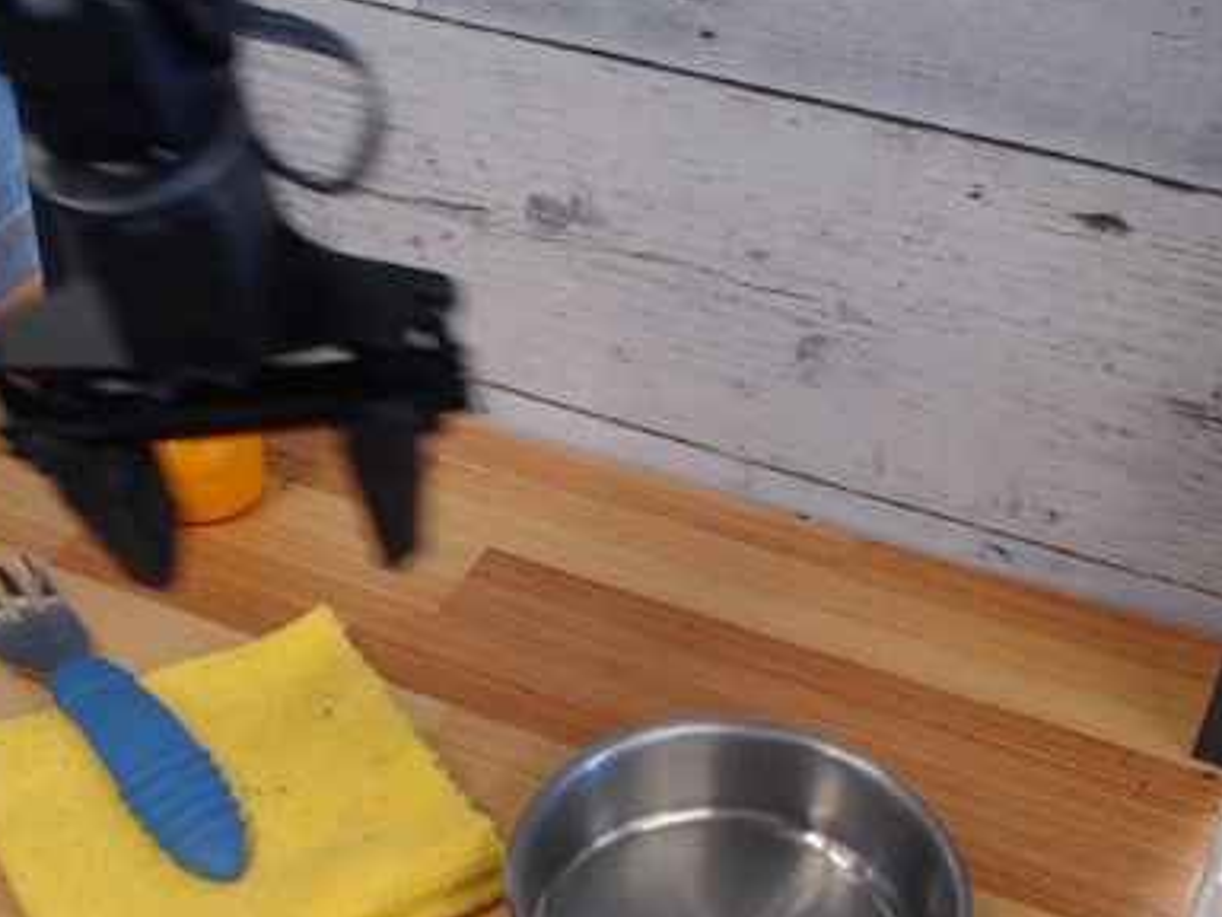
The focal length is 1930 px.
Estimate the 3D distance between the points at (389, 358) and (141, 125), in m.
0.07
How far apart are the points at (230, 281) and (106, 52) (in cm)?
5.2
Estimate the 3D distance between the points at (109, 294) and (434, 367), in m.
0.07
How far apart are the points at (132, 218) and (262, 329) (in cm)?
4.1
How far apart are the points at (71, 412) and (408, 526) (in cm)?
7.4
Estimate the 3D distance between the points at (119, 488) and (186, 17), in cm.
11.2
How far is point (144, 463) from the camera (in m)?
0.42
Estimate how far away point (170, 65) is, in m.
0.33
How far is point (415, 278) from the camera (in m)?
0.38
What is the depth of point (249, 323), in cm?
37.2
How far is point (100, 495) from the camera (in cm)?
40.7
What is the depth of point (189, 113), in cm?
33.8
